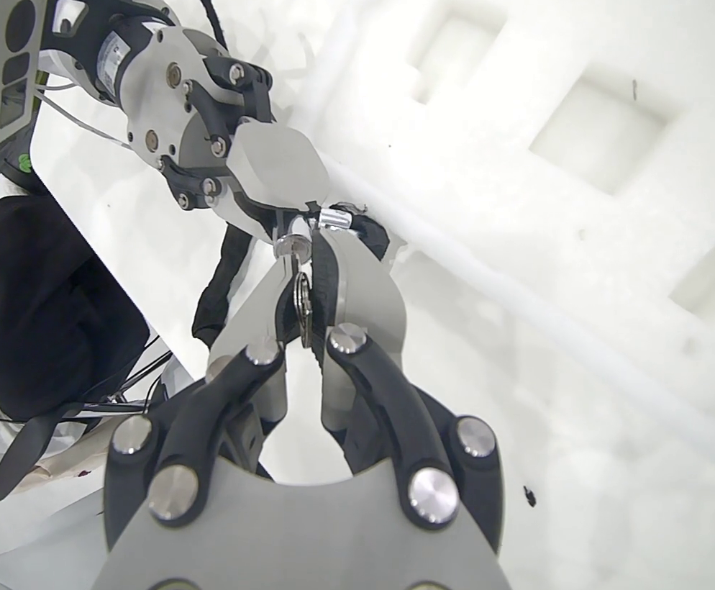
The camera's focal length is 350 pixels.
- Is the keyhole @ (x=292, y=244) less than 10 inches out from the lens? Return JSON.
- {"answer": true}
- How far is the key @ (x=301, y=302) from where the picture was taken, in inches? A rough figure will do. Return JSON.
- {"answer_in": 4}
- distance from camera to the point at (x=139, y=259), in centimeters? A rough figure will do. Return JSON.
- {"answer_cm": 36}
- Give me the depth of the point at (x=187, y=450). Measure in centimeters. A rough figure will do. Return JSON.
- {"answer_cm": 7}
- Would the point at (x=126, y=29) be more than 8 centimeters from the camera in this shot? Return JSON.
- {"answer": true}
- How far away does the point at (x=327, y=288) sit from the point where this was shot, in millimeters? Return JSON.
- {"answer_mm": 111}
